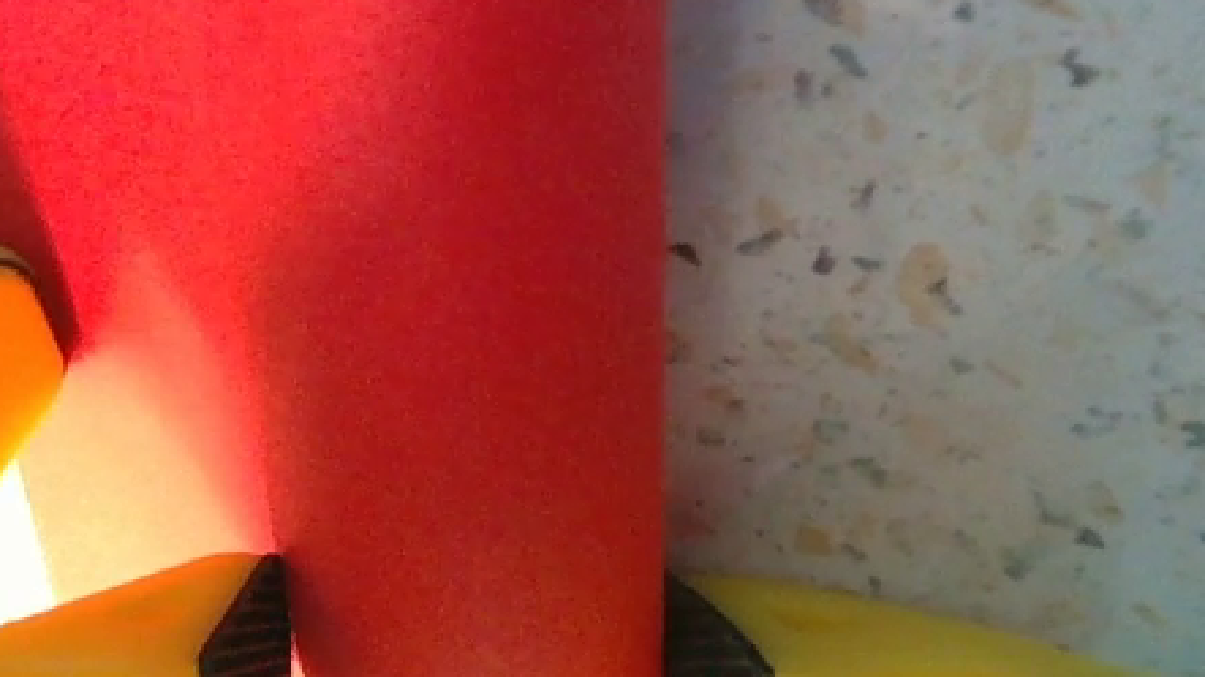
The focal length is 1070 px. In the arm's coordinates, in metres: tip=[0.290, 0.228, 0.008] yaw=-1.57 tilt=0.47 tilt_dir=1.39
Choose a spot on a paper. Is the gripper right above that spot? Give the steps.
Paper: at (306, 36)
Where the gripper would land: (484, 604)
Offset right in the picture ≈ -0.005 m
Offset up in the picture ≈ 0.052 m
Picture right, in the arm's axes = (cos(yaw), sin(yaw)) = (cos(-1.57), sin(-1.57)) = (0.001, -1.000)
Picture up, in the arm's axes = (-sin(yaw), cos(yaw)) = (1.000, 0.001)
Move = offset right × picture right + offset up × picture up = -0.005 × (0.001, -1.000) + 0.052 × (1.000, 0.001) = (0.052, 0.005) m
Goal = tip + move = (0.290, 0.228) + (0.052, 0.005) = (0.342, 0.233) m
Distance to move = √(0.052² + 0.005²) = 0.052 m
Lined up (within 0.02 m)? 0.052 ≥ 0.02, so no
